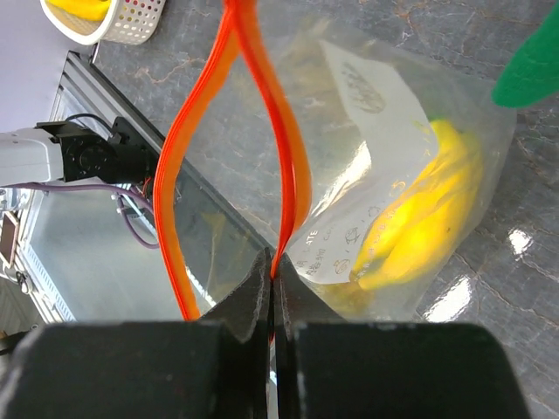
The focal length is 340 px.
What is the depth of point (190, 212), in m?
0.521
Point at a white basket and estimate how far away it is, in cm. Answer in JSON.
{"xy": [131, 21], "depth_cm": 47.0}
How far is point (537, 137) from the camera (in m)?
0.289
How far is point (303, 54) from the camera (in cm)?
39.0
